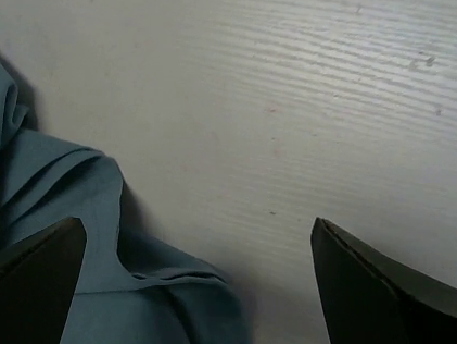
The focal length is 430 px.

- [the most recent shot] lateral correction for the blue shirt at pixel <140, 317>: 3.1 cm to the left.
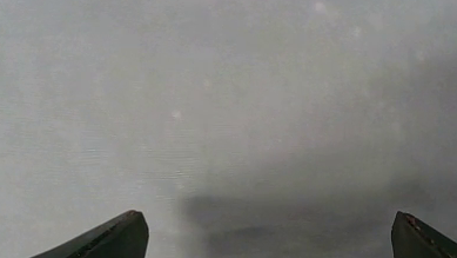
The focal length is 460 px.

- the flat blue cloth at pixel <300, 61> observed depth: 15.1 cm.
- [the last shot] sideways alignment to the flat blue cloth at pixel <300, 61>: 1.0 cm to the right.
